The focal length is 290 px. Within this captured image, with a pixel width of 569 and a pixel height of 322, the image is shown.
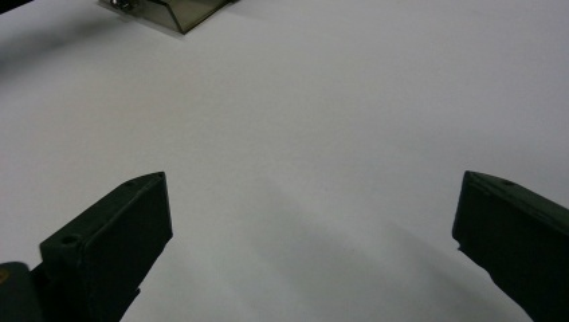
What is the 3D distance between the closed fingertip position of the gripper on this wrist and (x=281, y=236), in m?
0.03

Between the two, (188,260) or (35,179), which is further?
(35,179)

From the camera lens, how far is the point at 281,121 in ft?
0.58

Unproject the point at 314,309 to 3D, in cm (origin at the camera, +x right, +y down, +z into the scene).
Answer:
(1.1, 5.5, 10.8)

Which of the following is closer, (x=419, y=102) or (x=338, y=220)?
(x=338, y=220)

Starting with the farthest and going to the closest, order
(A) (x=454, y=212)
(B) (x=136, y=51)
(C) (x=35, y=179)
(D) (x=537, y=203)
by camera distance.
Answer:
1. (B) (x=136, y=51)
2. (C) (x=35, y=179)
3. (A) (x=454, y=212)
4. (D) (x=537, y=203)

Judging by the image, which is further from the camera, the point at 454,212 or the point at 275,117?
the point at 275,117

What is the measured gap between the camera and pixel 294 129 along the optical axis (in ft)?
0.56

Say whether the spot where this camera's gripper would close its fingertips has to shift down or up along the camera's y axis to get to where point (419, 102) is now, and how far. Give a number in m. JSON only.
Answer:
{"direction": "up", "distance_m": 0.039}

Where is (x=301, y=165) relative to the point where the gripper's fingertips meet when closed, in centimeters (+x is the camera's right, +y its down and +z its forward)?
(0.0, -0.4, 4.0)

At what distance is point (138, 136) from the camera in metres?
0.20

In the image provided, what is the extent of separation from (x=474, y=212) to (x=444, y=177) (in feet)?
0.19

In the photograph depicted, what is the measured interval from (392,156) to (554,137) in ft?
0.24

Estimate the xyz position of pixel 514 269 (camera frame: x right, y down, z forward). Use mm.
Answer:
(55, 26, 69)

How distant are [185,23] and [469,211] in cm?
28.6

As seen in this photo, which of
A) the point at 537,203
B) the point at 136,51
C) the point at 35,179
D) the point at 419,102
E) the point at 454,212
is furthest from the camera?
the point at 136,51

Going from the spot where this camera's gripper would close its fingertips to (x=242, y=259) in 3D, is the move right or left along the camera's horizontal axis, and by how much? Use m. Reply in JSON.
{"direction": "left", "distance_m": 0.027}

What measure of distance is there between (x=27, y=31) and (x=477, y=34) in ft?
1.68

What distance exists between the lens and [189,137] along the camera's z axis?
184 mm

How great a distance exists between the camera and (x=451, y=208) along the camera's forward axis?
0.12 m

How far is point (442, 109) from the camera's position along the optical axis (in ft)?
0.52

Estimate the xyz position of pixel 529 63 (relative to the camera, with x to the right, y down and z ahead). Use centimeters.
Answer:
(14.1, -5.6, 16.7)

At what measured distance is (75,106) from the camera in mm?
236

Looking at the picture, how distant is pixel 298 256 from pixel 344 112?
0.09 metres

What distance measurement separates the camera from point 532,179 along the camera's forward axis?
123mm

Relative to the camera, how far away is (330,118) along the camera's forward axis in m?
0.17
